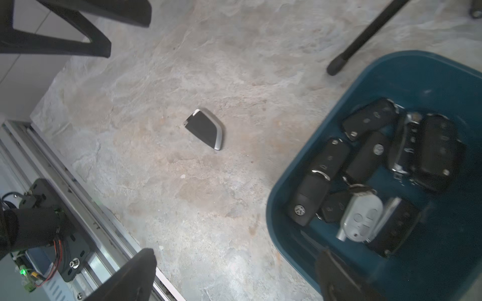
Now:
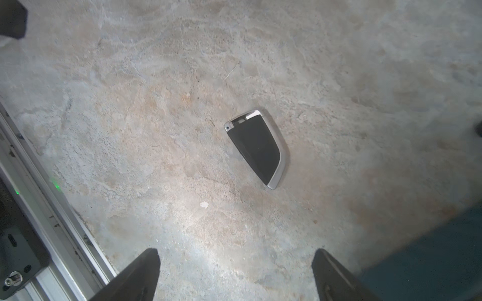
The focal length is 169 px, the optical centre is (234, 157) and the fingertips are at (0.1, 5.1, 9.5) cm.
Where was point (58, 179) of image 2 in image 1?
[97, 193]
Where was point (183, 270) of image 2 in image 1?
[178, 224]
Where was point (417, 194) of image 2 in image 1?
[309, 121]
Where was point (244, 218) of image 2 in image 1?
[208, 176]
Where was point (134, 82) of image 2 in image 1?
[132, 122]
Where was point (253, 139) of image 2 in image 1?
[198, 124]
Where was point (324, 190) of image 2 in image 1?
[252, 140]
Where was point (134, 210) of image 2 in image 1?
[142, 195]
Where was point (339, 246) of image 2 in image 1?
[271, 171]
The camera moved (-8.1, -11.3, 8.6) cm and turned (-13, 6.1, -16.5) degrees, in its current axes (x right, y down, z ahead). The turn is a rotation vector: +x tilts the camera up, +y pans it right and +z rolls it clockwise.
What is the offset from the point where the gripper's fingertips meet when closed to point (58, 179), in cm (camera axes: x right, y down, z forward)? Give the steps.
In image 1: (97, 193)
Lens distortion: small
With the camera's turn undone = (97, 193) rotated by (13, -6.1, 16.5) degrees = (64, 109)
Disparity in y = 109 - 179 = -70 px
Pixels from centre = 109 - 157 = -48 px
Depth = (focal length × move down - pixels from centre × move ahead) / disparity = (169 × (-11.3) - (-48) × 8.6) / (-70) = (-1909.7 - (-412.8)) / (-70) = -1496.9 / (-70) = 21.4 cm
Right of the camera ≈ -22.4 cm
Down from the camera ≈ 2.6 cm
Offset = (right, down, depth) - fingertips = (-22.4, 2.6, 21.4) - (0.1, 5.1, 9.5) = (-22.5, -2.5, 11.9) cm
If I closed now, would that point be between the fingertips? no
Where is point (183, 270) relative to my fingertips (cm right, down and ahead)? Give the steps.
In image 1: (178, 224)
Lens distortion: small
With the camera's turn undone = (178, 224) rotated by (13, -6.1, 16.5) degrees = (149, 164)
Disparity in y = 164 - 270 = -106 px
Pixels from centre = 164 - 157 = 7 px
Depth = (focal length × move down - pixels from centre × move ahead) / disparity = (169 × (-11.3) - 7 × 8.6) / (-106) = (-1909.7 - 60.2) / (-106) = -1969.9 / (-106) = 18.6 cm
Right of the camera ≈ -5.7 cm
Down from the camera ≈ 11.6 cm
Offset = (right, down, depth) - fingertips = (-5.7, 11.6, 18.6) - (0.1, 5.1, 9.5) = (-5.8, 6.5, 9.1) cm
If I closed now, would that point be between the fingertips? no
